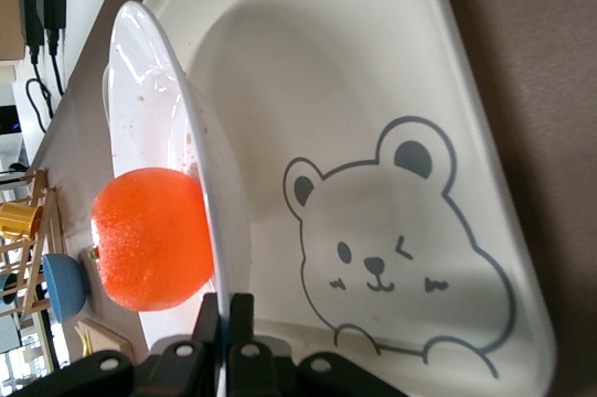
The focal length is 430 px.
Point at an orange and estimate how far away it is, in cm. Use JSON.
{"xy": [149, 218], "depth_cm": 18.9}
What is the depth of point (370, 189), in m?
0.187
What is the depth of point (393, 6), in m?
0.162
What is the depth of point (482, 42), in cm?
13.8
